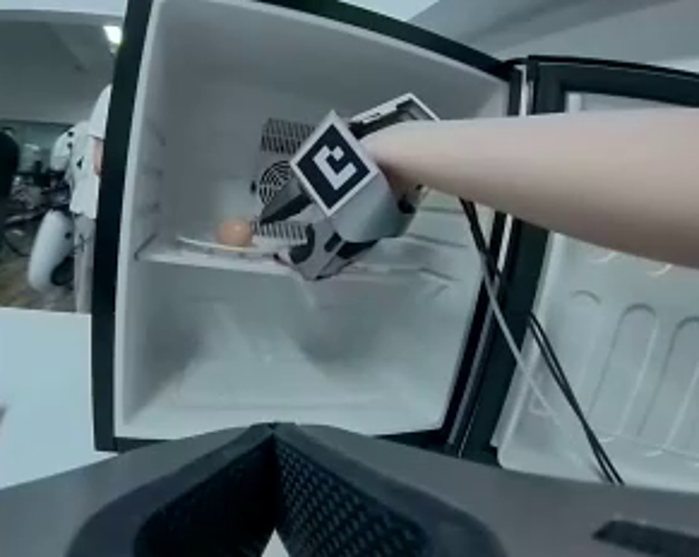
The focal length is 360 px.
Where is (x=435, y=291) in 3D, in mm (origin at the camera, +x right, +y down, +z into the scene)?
(112, 18, 481)

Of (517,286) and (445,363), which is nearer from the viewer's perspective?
(517,286)

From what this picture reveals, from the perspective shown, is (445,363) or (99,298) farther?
(445,363)

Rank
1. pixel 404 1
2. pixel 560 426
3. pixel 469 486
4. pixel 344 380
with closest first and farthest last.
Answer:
pixel 469 486
pixel 560 426
pixel 344 380
pixel 404 1

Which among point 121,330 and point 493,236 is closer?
point 121,330

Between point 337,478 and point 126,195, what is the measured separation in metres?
0.272

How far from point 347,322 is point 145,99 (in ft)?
1.494

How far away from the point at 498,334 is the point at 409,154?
25.2 centimetres

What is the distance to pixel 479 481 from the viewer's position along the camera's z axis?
0.080m

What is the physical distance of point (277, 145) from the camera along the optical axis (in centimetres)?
49.4

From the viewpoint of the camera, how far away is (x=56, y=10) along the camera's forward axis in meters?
1.447

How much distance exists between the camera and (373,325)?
60.5cm

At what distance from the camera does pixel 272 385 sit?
0.456m

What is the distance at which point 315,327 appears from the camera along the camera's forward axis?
58.8cm

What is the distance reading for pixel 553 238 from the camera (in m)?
0.354

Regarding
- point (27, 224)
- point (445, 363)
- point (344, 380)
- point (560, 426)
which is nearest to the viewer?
point (560, 426)

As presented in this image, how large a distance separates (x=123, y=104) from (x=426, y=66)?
0.988 feet

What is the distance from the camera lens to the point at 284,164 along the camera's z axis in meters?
0.500

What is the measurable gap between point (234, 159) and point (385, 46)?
0.259m

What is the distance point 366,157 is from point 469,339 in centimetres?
28.9

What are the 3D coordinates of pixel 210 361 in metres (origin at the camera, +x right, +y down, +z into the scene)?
(-0.189, 0.118, 0.474)

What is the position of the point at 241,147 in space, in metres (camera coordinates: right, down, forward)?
(-0.148, -0.185, 0.473)

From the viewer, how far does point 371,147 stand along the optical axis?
0.251m
